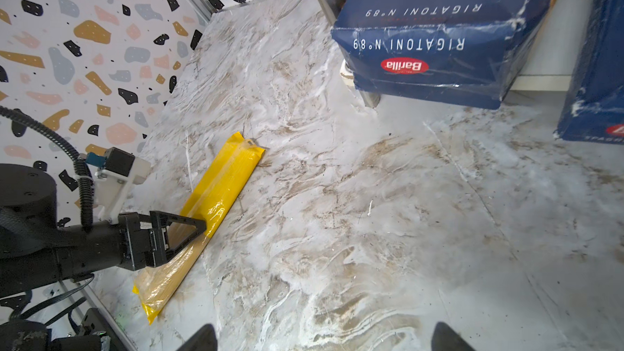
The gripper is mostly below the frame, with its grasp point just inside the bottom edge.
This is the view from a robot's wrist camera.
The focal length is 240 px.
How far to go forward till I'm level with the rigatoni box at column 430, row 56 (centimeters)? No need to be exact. 14 centimeters
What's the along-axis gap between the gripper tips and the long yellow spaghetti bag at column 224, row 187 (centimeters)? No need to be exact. 28 centimeters
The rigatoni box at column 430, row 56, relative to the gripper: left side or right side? right
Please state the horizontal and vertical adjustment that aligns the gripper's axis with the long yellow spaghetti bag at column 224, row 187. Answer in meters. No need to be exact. left by 0.16 meters, then down by 0.06 meters
